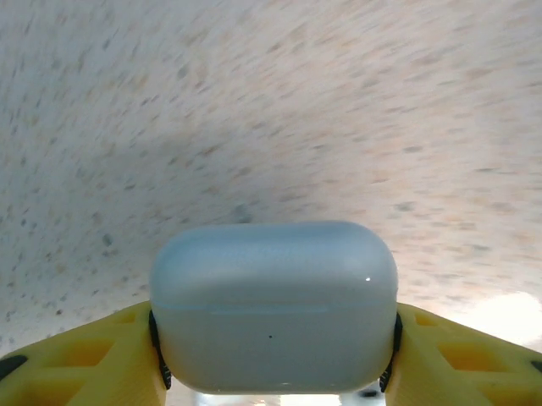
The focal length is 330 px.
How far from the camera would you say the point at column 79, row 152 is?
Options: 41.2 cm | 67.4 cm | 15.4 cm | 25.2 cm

15.4 cm

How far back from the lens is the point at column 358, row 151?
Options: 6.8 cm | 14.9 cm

14.9 cm

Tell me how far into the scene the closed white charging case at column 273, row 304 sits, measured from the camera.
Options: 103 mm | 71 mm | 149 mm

71 mm

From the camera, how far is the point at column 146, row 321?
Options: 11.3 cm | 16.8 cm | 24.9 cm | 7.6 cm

7.6 cm

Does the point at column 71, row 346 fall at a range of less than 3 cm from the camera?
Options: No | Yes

No

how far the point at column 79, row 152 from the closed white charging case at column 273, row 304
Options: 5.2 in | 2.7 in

5.2 in

